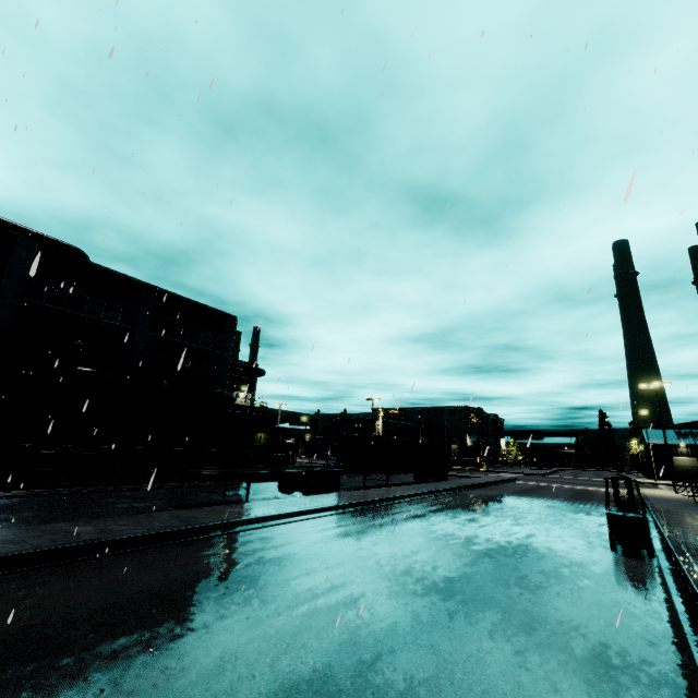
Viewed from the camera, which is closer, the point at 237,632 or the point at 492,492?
the point at 237,632

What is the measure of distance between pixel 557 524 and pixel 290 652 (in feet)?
48.8

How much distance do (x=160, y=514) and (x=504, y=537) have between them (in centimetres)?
1200

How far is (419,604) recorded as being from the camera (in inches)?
257

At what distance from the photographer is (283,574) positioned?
7742mm

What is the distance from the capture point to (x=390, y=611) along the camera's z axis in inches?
245

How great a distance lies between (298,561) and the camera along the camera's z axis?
8.67 metres

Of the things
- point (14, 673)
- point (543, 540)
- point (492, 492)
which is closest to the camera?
point (14, 673)

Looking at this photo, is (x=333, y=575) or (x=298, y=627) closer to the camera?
(x=298, y=627)

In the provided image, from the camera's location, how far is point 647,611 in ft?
22.1

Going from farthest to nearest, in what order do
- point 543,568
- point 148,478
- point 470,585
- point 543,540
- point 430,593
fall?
point 148,478 > point 543,540 > point 543,568 > point 470,585 > point 430,593

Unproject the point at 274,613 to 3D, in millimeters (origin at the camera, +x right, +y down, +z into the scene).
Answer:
(-1268, 4488, 5922)

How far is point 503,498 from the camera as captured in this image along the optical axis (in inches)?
915

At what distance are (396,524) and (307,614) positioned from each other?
8.42m

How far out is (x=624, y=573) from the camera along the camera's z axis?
9.00 meters

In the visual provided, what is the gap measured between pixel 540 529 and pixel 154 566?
1368cm

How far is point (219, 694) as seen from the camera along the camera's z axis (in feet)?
13.0

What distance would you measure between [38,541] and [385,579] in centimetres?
824

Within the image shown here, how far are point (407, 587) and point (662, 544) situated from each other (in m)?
10.8

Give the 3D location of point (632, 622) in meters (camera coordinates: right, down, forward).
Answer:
(5.07, 4.90, 6.26)

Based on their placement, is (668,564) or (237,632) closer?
(237,632)

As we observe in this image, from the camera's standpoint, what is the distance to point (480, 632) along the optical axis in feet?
18.5

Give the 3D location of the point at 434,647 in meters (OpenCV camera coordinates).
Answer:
(1.26, 4.39, 5.14)
